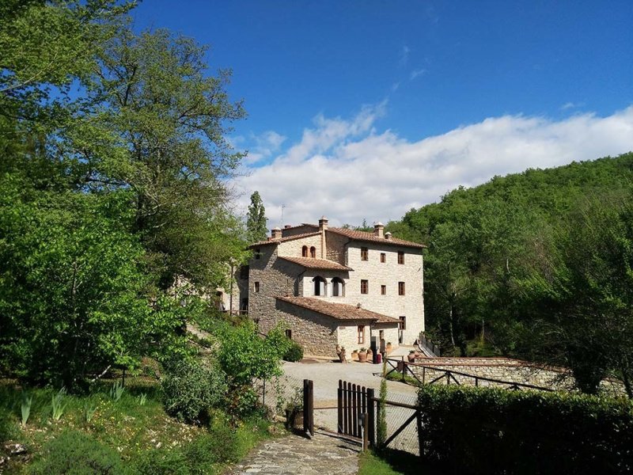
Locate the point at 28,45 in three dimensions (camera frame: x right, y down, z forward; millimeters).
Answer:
(-6383, -4247, 10062)

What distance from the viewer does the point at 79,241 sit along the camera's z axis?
7996 mm

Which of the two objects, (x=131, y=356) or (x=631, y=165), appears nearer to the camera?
(x=131, y=356)

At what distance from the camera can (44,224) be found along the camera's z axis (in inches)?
336

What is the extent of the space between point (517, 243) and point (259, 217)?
31.3 meters

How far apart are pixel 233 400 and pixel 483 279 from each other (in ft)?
112

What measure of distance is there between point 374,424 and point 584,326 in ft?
40.5

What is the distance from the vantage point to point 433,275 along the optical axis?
46312 mm

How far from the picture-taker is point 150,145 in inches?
752

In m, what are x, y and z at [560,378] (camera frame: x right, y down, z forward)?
(10.43, 6.00, 19.42)

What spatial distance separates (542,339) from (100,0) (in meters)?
20.7

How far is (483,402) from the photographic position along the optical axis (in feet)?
25.7

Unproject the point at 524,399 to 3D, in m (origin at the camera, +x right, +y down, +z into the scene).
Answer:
(3.30, 2.56, 7.20)

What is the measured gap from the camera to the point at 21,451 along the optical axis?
5781mm

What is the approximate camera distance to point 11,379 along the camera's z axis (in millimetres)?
9922

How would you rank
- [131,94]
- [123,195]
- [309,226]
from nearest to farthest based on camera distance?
1. [123,195]
2. [131,94]
3. [309,226]

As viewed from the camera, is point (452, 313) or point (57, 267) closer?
point (57, 267)

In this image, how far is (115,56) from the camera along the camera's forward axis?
19812 mm

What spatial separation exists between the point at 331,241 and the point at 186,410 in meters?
28.3

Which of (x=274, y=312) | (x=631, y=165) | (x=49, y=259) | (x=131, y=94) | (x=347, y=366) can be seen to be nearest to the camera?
(x=49, y=259)

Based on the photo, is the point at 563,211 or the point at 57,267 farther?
the point at 563,211

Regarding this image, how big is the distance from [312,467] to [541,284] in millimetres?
15574

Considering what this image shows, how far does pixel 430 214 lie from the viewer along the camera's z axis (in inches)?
2557
